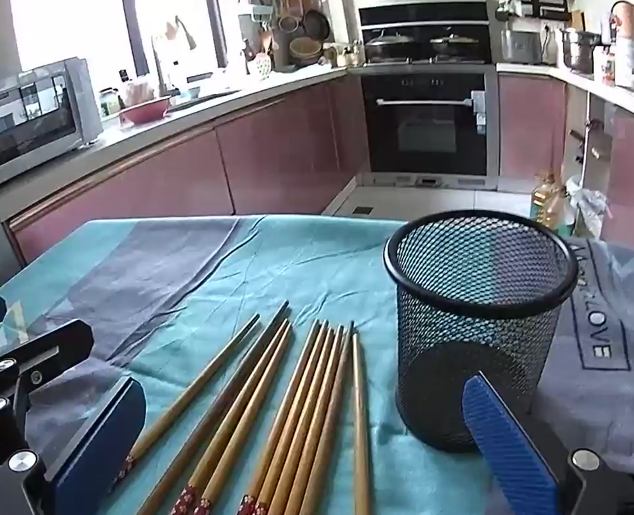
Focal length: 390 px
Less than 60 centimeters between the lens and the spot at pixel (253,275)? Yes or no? Yes.
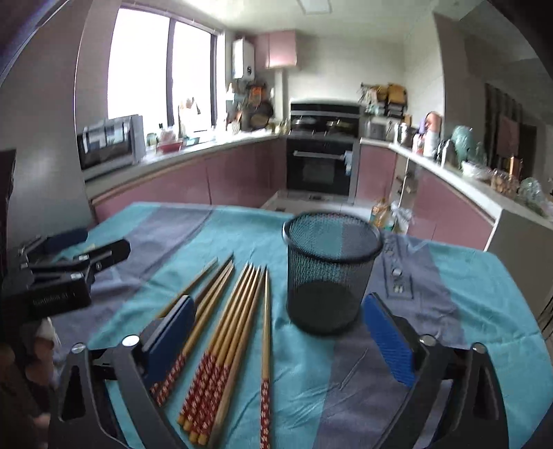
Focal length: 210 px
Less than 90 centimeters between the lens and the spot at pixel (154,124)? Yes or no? No.
